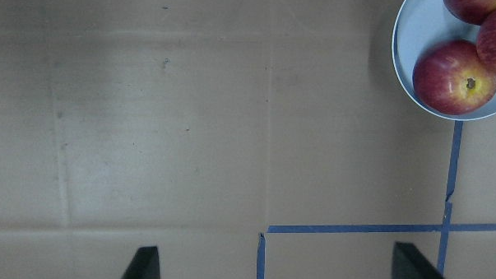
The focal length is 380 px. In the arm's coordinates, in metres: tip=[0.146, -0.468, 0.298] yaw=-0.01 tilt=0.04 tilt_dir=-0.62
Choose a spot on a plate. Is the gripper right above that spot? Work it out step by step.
Plate: pixel (425, 23)
Going straight down, the gripper lands at: (248, 133)
Offset right in the picture ≈ 0.204 m
Offset up in the picture ≈ 0.123 m
Picture right, in the arm's axes = (cos(yaw), sin(yaw)) = (cos(-0.01), sin(-0.01)) = (1.000, -0.010)
Picture up, in the arm's axes = (-sin(yaw), cos(yaw)) = (0.010, 1.000)
Move = offset right * picture right + offset up * picture up = 0.204 * (1.000, -0.010) + 0.123 * (0.010, 1.000) = (0.205, 0.121) m
New position = tip + move = (0.146, -0.468) + (0.205, 0.121) = (0.351, -0.347) m
Distance to move = sqrt(0.205^2 + 0.121^2) = 0.238 m
Lined up (within 0.02 m)? 0.238 >= 0.02, so no
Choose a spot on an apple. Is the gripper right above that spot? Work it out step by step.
Apple: pixel (454, 83)
Going straight down, the gripper lands at: (248, 133)
Offset right in the picture ≈ 0.207 m
Offset up in the picture ≈ 0.058 m
Picture right, in the arm's axes = (cos(yaw), sin(yaw)) = (cos(-0.01), sin(-0.01)) = (1.000, -0.010)
Picture up, in the arm's axes = (-sin(yaw), cos(yaw)) = (0.010, 1.000)
Move = offset right * picture right + offset up * picture up = 0.207 * (1.000, -0.010) + 0.058 * (0.010, 1.000) = (0.208, 0.056) m
New position = tip + move = (0.146, -0.468) + (0.208, 0.056) = (0.354, -0.412) m
Distance to move = sqrt(0.208^2 + 0.056^2) = 0.215 m
Lined up (within 0.02 m)? 0.215 >= 0.02, so no
